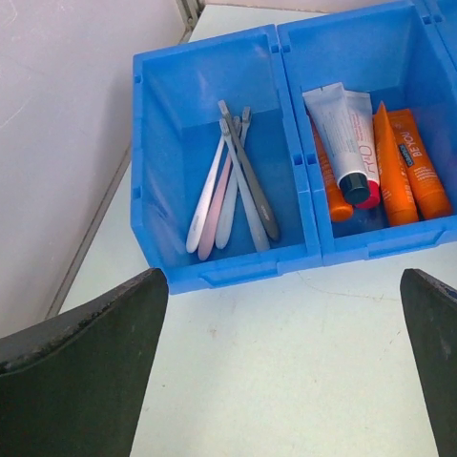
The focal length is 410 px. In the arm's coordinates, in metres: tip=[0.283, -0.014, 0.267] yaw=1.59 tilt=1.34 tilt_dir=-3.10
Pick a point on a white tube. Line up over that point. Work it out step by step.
White tube: pixel (326, 104)
Spot straight below the gripper: (315, 376)
Offset right in the image: about 0.024 m
Offset up in the image: about 0.286 m
Image right, in the arm's axes = (cos(yaw), sin(yaw)) = (cos(1.59), sin(1.59)) = (-0.019, 1.000)
Image up, in the arm's axes = (-sin(yaw), cos(yaw)) = (-1.000, -0.019)
Move = offset right * image right + offset up * image up = 0.024 * (-0.019, 1.000) + 0.286 * (-1.000, -0.019) = (-0.286, 0.019) m
New position = tip + move = (0.283, -0.014) + (-0.286, 0.019) = (-0.003, 0.005) m
Length of the move = sqrt((-0.286)^2 + 0.019^2) = 0.287 m
Lined up before the move (within 0.02 m)? 0.287 >= 0.02, so no
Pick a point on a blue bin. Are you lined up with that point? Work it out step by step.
Blue bin: pixel (225, 67)
Spot straight below the gripper: (315, 376)
Offset right in the image: about -0.083 m
Offset up in the image: about 0.313 m
Image right, in the arm's axes = (cos(yaw), sin(yaw)) = (cos(1.59), sin(1.59)) = (-0.019, 1.000)
Image up, in the arm's axes = (-sin(yaw), cos(yaw)) = (-1.000, -0.019)
Move = offset right * image right + offset up * image up = -0.083 * (-0.019, 1.000) + 0.313 * (-1.000, -0.019) = (-0.311, -0.089) m
New position = tip + move = (0.283, -0.014) + (-0.311, -0.089) = (-0.028, -0.103) m
Length of the move = sqrt((-0.311)^2 + (-0.089)^2) = 0.323 m
Lined up (within 0.02 m)? 0.323 >= 0.02, so no
